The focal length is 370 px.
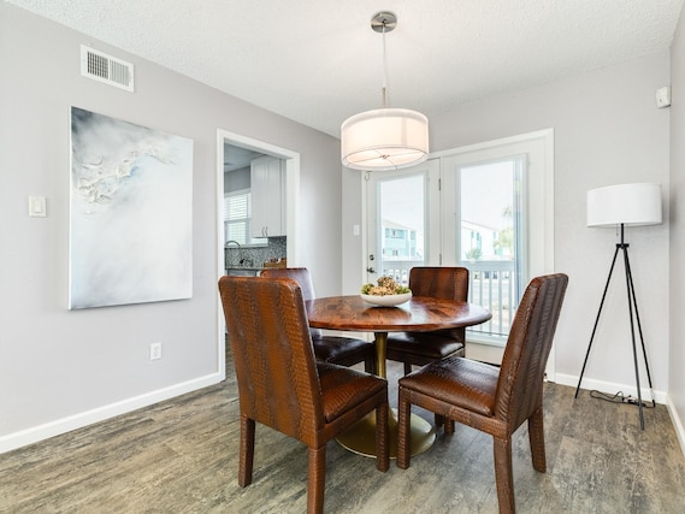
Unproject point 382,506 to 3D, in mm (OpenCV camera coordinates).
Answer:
(161, 1016, 1522)

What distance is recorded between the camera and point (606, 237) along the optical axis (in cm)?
278

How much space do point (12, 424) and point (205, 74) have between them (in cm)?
253

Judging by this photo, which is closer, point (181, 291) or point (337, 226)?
point (181, 291)

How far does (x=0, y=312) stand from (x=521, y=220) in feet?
11.8

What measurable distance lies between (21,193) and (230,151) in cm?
290

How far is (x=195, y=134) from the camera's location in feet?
9.36

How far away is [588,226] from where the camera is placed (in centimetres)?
271

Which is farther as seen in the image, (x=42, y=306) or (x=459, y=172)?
(x=459, y=172)

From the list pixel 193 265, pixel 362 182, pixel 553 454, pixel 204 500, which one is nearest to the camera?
pixel 204 500

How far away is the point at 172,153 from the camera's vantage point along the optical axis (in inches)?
104

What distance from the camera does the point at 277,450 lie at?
1.96m

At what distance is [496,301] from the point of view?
3380mm

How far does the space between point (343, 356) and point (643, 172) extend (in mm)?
2444

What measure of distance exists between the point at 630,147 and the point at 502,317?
1607 millimetres

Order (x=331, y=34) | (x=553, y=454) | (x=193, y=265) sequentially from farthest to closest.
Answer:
(x=193, y=265) → (x=331, y=34) → (x=553, y=454)

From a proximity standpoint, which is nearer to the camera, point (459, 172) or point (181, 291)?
point (181, 291)

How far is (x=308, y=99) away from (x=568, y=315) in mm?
2781

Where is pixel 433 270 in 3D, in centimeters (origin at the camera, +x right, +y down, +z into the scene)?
(68, 10, 278)

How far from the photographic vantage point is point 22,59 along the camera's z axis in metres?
2.03

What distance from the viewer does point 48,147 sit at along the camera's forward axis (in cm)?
211

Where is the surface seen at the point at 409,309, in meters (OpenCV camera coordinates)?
(0.36, 0.28, 1.98)

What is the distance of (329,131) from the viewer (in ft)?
13.3
